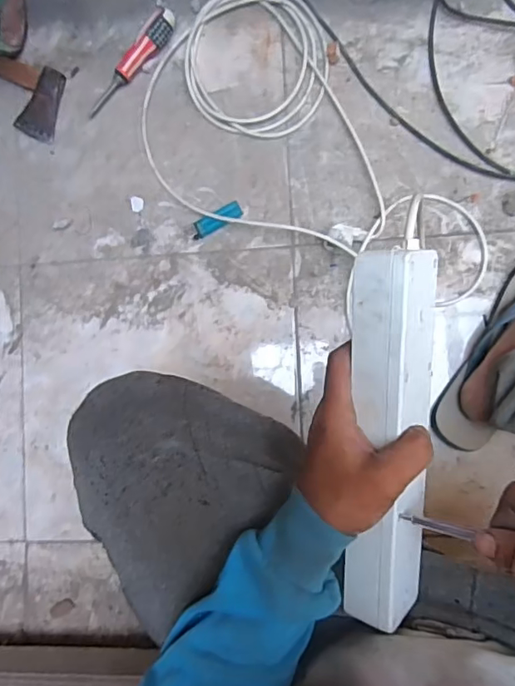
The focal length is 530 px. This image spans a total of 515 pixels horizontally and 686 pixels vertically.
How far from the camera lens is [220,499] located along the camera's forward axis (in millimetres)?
371

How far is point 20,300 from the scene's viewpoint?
29.86 inches

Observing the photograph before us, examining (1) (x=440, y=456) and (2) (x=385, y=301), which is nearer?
(2) (x=385, y=301)

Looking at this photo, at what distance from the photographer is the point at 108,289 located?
753 mm

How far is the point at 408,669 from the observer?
0.33 metres

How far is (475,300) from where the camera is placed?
2.281 feet

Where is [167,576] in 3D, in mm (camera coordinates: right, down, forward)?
(-64, 167, 374)

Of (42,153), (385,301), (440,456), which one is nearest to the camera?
(385,301)

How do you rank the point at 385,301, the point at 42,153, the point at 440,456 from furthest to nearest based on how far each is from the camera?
the point at 42,153, the point at 440,456, the point at 385,301

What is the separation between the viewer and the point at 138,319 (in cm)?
74.7

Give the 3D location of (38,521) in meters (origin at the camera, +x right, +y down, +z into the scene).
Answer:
(-0.311, 0.255, 0.746)

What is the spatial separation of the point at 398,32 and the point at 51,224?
1.823 ft

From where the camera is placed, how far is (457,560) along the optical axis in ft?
1.36

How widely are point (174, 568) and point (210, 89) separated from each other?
642 millimetres

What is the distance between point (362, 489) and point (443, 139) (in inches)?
22.11

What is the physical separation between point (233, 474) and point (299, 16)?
2.207 feet

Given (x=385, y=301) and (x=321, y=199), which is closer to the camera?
(x=385, y=301)

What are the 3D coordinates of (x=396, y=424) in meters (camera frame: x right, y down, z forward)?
(0.091, 0.053, 0.341)

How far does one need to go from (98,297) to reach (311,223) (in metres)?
0.32

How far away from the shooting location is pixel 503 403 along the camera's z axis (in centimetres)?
59.0

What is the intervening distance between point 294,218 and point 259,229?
0.05 metres

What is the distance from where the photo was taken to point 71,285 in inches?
29.72

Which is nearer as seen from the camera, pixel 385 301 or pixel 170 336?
pixel 385 301
